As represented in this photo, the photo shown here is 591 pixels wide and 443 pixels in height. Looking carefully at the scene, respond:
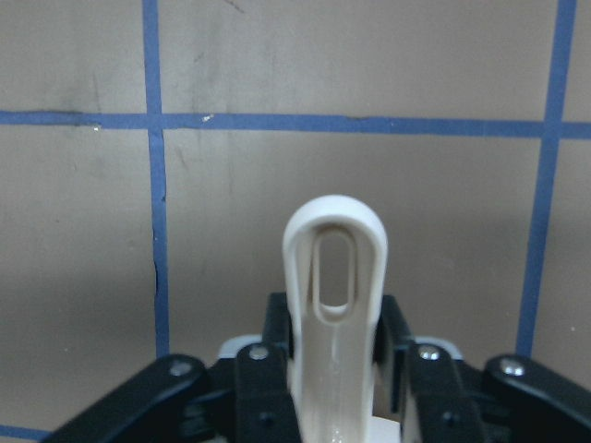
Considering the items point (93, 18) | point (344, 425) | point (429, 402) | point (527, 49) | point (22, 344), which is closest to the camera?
point (429, 402)

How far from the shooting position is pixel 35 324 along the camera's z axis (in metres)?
0.299

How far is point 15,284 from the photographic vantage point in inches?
11.70

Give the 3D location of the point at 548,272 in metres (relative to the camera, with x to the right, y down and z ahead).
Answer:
(0.143, 0.030, 0.246)

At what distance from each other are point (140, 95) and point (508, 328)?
0.867ft

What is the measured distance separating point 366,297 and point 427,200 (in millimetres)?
124

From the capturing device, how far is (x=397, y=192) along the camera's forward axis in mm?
252

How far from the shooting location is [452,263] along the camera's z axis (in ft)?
0.830

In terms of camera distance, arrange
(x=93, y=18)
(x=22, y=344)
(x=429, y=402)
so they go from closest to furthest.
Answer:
(x=429, y=402), (x=93, y=18), (x=22, y=344)

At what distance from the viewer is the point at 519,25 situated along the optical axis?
0.231 metres

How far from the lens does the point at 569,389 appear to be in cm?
9.6

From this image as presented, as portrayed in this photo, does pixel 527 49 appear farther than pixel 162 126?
No

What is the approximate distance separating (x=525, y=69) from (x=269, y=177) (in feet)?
0.512

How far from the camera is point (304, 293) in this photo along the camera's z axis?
0.483ft

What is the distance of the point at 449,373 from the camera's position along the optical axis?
0.097m

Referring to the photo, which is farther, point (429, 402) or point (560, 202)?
point (560, 202)

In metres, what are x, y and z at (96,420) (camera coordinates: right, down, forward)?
(-0.040, 0.040, 0.084)

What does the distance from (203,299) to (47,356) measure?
4.96 inches

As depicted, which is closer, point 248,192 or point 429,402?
point 429,402

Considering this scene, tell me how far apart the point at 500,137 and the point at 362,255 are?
145 mm

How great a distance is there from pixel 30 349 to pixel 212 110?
215 millimetres

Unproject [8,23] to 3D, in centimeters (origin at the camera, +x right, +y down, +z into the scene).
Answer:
(-18.7, -12.7, 27.3)

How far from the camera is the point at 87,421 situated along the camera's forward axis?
3.31 inches
